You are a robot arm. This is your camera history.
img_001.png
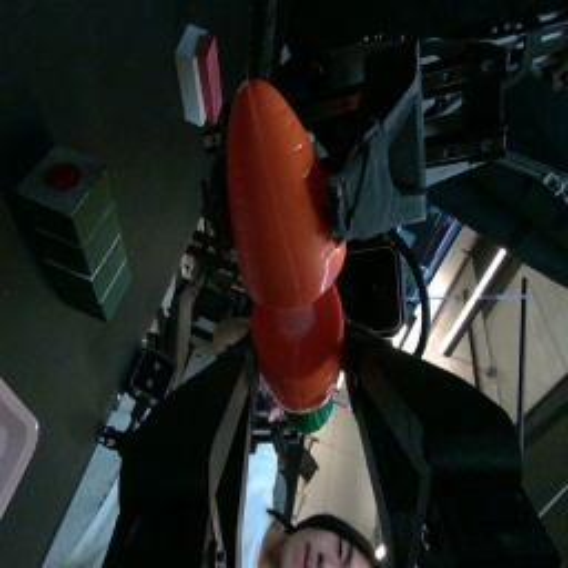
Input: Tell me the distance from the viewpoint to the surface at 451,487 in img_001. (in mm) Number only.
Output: 70
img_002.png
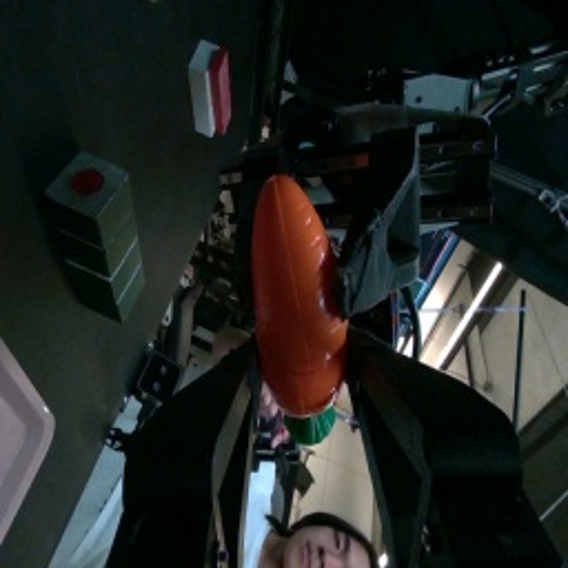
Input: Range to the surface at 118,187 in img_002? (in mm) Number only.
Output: 224
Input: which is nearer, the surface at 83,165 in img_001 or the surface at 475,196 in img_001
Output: surface at 83,165 in img_001
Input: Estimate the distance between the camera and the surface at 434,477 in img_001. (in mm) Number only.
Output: 70
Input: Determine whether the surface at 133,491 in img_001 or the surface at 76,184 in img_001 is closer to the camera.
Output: surface at 133,491 in img_001
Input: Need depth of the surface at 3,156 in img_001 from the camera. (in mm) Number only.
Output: 182
